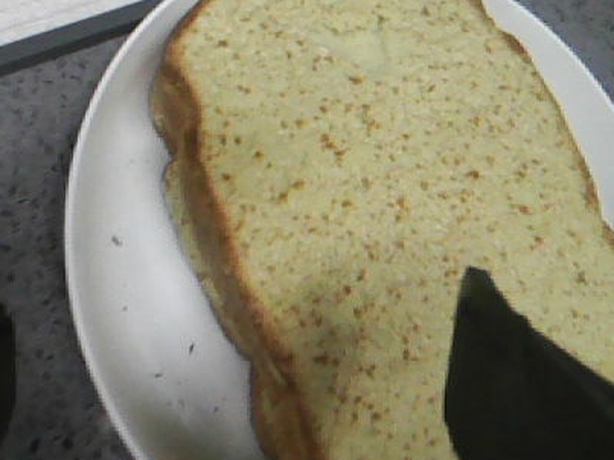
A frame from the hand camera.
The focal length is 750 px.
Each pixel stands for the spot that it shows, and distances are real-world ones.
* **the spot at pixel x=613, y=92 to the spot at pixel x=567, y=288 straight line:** 0.112 metres
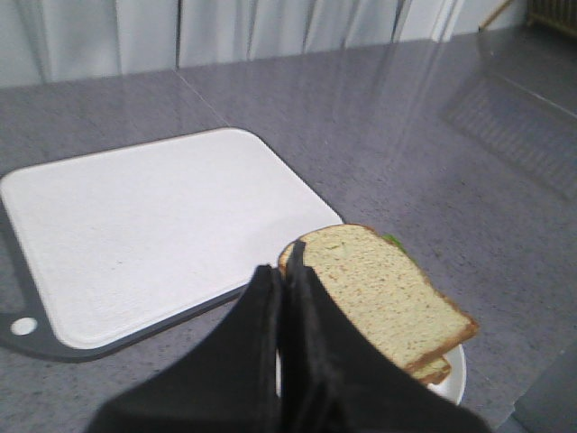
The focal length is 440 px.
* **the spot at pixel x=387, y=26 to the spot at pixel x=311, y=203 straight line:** 0.640 metres
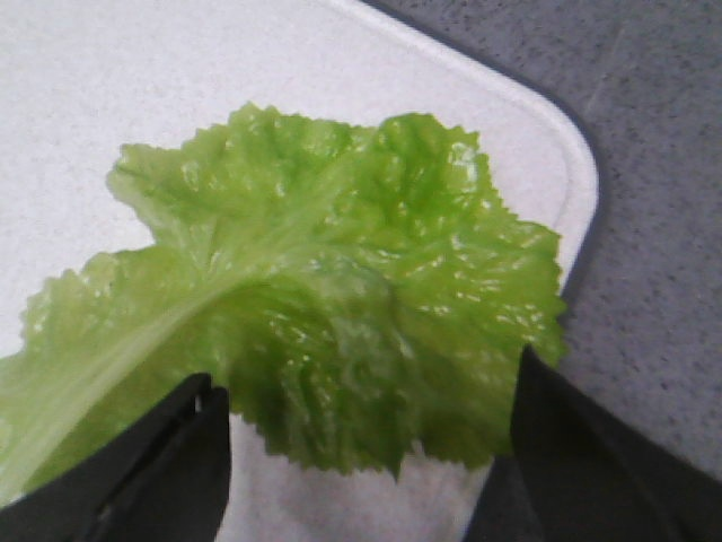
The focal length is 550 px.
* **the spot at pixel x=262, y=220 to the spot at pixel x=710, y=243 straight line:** 0.161 metres
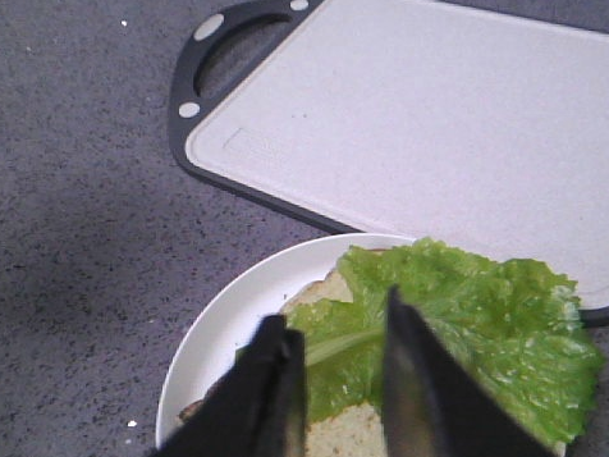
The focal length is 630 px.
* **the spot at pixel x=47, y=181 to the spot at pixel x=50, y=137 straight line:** 0.049 metres
